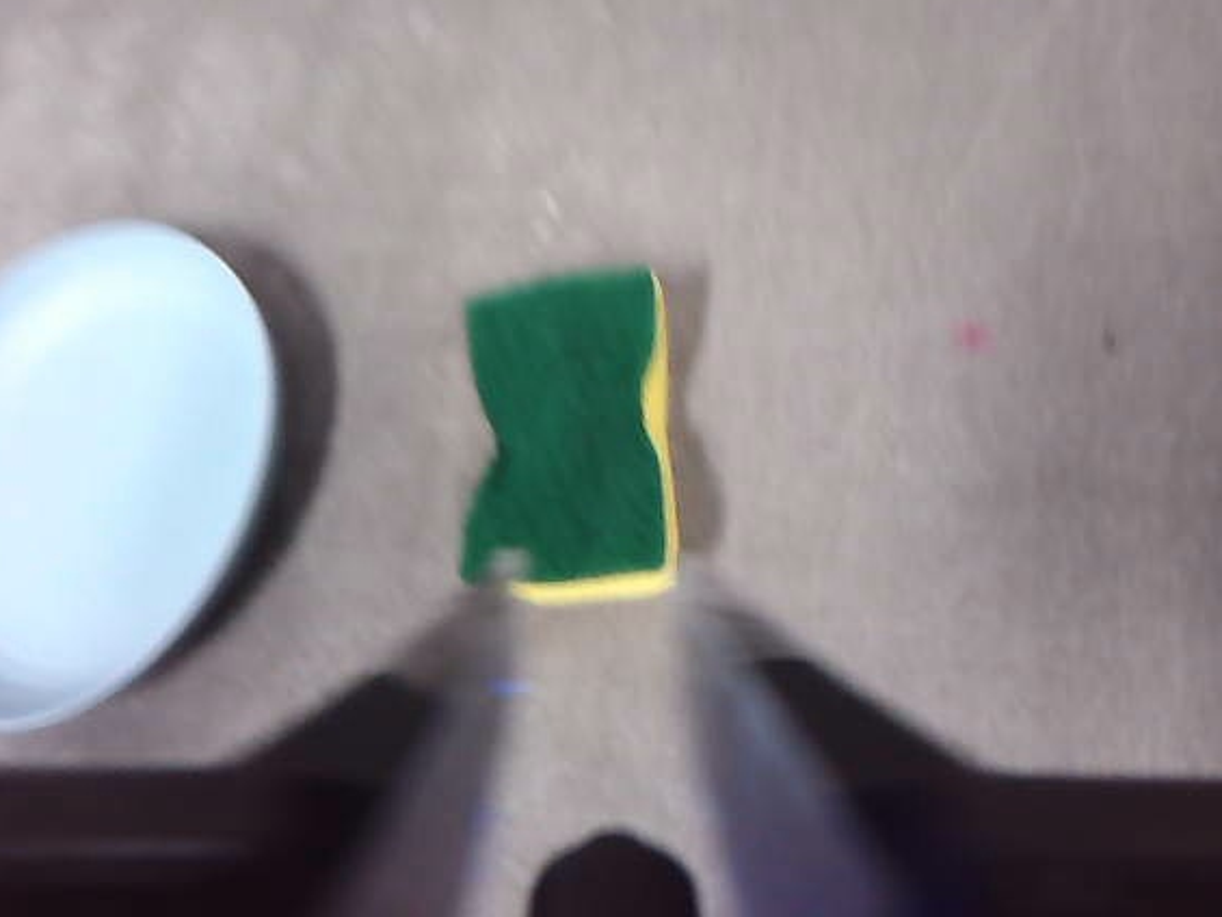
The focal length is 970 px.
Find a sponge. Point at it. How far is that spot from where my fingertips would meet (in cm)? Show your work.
Where the fingertips would meet: pixel (598, 583), depth ≈ 13.4 cm
Sponge: pixel (569, 349), depth ≈ 31.4 cm
Forward = object depth - fingertip depth = 31.4 - 13.4 = 18.0 cm
Right of the fingertips ≈ -0.9 cm
Down from the fingertips ≈ -4.1 cm
Straight-line distance = sqrt(forward^2 + right^2 + down^2) = sqrt(18.0^2 + (-0.9)^2 + (-4.1)^2) = 18.5 cm
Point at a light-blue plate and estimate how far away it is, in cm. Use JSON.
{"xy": [85, 420], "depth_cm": 41.2}
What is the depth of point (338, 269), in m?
0.399
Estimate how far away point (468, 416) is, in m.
0.355
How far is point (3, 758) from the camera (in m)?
0.378
